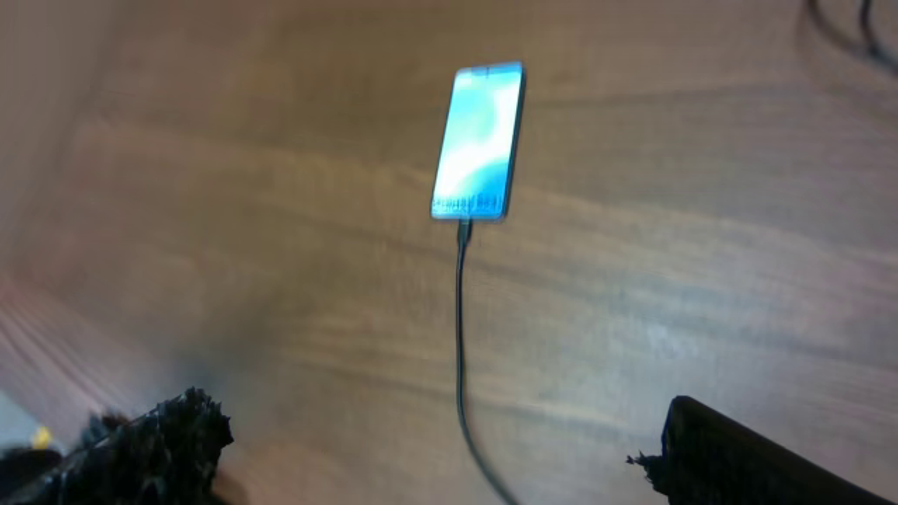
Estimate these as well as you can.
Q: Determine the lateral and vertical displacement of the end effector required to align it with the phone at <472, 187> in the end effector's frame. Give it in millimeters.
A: 23 mm right, 51 mm down.
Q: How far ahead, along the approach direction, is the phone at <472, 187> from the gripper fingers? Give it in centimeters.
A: 33.7 cm.
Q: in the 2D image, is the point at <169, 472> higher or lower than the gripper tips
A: Lower.
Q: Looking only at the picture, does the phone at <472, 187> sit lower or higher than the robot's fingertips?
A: Higher.
